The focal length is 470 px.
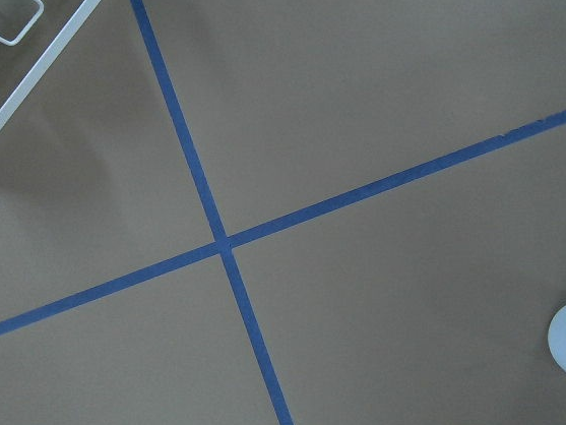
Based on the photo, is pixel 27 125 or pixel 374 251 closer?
pixel 374 251

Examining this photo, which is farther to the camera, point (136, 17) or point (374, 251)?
point (136, 17)

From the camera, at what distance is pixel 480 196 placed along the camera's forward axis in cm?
36.1

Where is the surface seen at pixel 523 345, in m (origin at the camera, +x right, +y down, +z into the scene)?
(0.181, 0.100, 0.352)

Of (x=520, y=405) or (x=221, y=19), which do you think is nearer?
(x=520, y=405)

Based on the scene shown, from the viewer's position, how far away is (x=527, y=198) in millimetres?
358

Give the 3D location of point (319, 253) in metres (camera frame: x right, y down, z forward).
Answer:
(0.029, 0.032, 0.370)

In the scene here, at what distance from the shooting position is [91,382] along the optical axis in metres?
0.381

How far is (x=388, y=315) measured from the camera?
1.188 ft

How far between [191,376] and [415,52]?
12.24 inches

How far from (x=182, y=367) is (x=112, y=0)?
30.7 centimetres

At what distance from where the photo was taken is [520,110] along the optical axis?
0.362 metres

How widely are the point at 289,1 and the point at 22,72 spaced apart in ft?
0.754

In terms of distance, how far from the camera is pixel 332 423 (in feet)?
1.187

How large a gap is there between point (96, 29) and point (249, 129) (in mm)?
156

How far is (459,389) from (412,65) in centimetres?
25.3

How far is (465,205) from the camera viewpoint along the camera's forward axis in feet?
1.186

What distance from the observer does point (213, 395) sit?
37.1 cm

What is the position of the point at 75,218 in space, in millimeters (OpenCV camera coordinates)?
(-169, 5, 389)

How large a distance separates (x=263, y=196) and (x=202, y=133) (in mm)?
72

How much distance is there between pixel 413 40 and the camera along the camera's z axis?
14.69 inches
